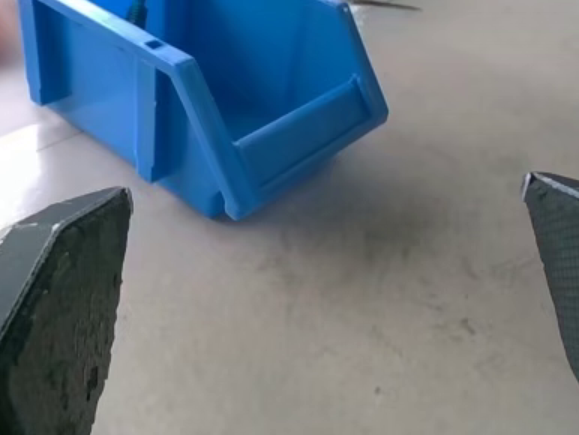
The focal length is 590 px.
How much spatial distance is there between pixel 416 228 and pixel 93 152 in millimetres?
160

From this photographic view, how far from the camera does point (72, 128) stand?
0.31 metres

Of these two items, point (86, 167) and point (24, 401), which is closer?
point (24, 401)

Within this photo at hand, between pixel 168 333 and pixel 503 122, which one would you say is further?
pixel 503 122

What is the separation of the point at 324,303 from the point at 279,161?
57 millimetres

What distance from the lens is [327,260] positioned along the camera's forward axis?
0.804ft

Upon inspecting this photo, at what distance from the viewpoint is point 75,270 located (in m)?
0.08

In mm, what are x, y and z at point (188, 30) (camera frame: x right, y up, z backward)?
(-56, 103, -320)

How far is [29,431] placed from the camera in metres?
0.06

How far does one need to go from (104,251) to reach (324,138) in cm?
17.1

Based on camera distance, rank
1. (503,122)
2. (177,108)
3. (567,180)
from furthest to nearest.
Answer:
(503,122) > (177,108) > (567,180)

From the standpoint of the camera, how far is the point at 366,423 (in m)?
0.19

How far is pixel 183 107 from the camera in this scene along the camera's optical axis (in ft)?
0.68

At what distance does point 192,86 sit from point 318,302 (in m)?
0.09

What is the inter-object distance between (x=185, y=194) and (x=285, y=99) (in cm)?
7.6

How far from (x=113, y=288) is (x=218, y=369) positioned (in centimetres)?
11.3

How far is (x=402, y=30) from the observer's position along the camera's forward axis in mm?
444

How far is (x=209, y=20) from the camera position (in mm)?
308

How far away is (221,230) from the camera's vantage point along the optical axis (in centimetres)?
25.1

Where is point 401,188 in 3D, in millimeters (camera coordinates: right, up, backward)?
(54, 14, -288)

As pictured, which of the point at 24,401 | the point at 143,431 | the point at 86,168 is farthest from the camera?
the point at 86,168

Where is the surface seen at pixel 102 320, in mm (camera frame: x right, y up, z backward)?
(-28, -15, -88)

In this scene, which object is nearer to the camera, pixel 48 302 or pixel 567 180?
pixel 48 302
